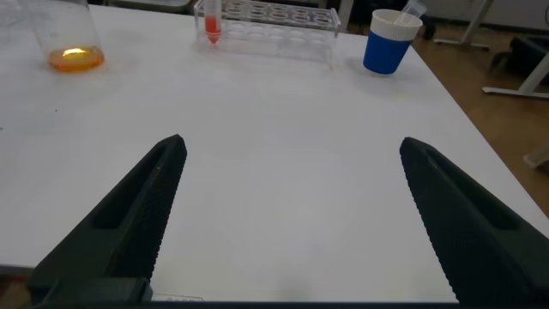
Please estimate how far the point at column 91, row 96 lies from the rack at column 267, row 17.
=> Around 301 millimeters, point to point.
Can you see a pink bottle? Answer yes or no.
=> No.
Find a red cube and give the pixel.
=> I can't answer that: there isn't a red cube in the photo.
